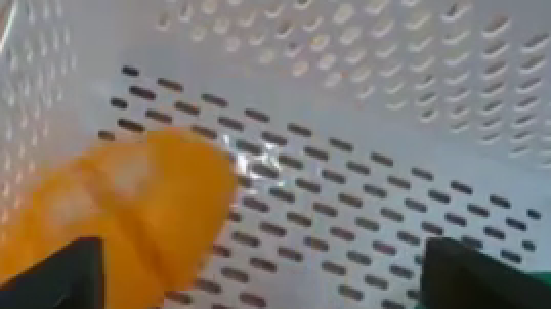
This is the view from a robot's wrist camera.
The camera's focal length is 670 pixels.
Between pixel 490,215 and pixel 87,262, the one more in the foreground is pixel 87,262.
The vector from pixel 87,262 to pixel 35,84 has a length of 3.1 inches.
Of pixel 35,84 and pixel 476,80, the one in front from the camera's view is pixel 35,84.
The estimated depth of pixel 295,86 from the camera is 8.3 inches.
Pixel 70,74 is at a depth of 7.3 inches.
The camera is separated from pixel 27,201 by 6.5 inches.
